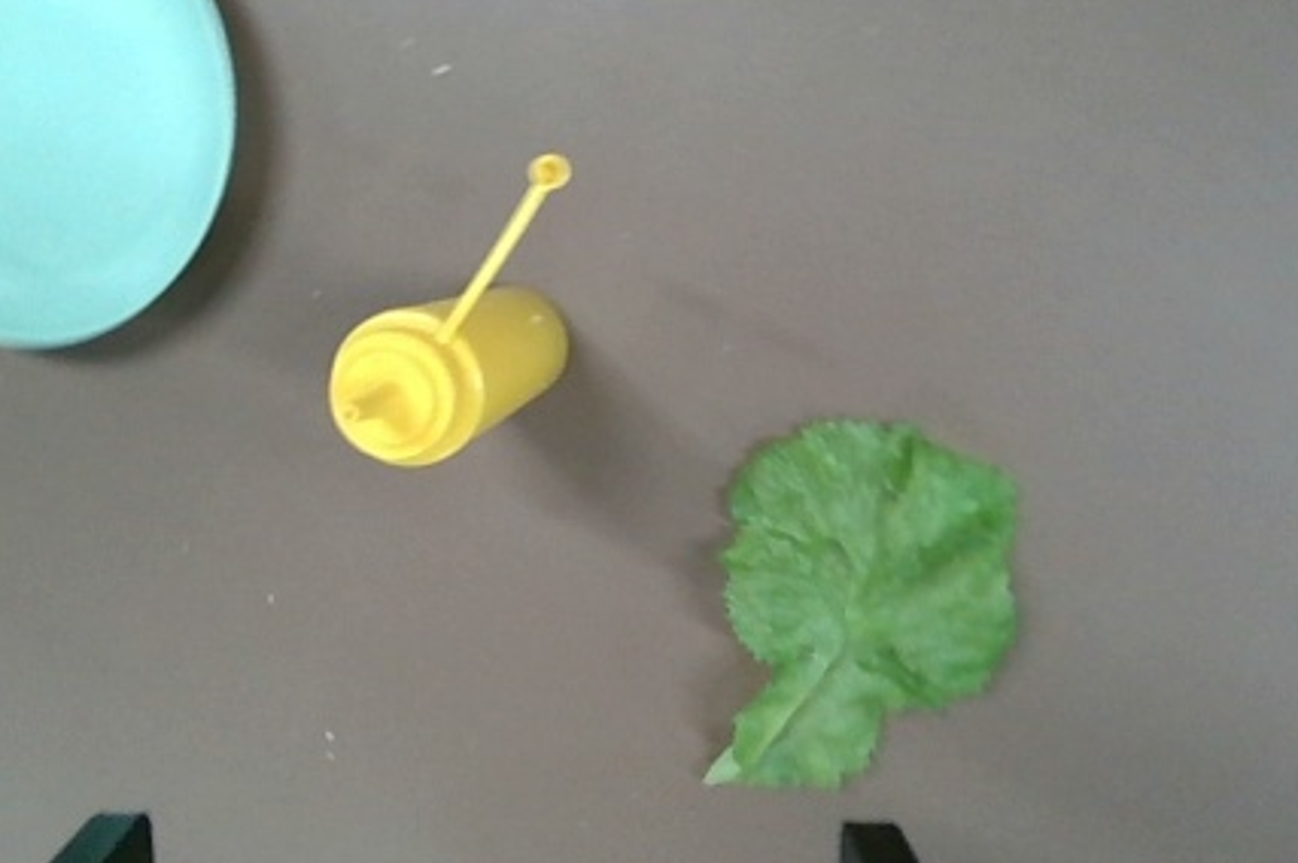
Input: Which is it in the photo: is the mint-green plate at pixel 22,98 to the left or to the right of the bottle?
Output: left
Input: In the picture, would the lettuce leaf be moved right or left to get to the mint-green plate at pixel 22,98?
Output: left
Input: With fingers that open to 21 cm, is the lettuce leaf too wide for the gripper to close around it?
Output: No.
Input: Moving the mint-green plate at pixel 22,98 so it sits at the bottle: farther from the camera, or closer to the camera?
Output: closer
